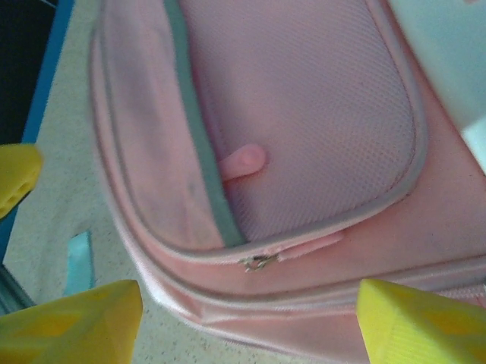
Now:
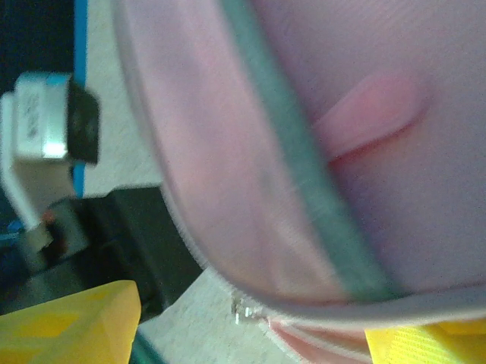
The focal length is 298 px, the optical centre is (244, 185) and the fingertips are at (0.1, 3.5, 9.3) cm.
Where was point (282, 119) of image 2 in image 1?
[204, 157]
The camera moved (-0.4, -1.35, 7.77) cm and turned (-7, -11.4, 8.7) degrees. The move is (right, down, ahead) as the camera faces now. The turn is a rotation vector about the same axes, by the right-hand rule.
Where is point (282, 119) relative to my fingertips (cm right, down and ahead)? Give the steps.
In image 1: (204, 157)
Lens distortion: small
Without the rotation = (204, 157) rotated by (7, 11.4, -8.7) degrees = (257, 122)
Shift in x = 257 − 282 = -25 px
Pixels from centre = 257 − 244 = 13 px
Depth = (focal length × move right − pixels from centre × move ahead) / shift = (298 × (-0.4) − 13 × 7.77) / (-25) = (-119.2 − 101.01) / (-25) = -220.21 / (-25) = 8.8 cm
Right of the camera = (x − centre x) × depth / focal length = (282 − 244) × 8.8 / 298 = 1.1 cm
Down from the camera = (y − centre y) × depth / focal length = (119 − 185) × 8.8 / 298 = -1.9 cm
Offset = (right, down, depth) − fingertips = (1.1, -1.9, 8.8) − (0.1, 3.5, 9.3) = (1.0, -5.4, -0.5) cm
Between the fingers? no
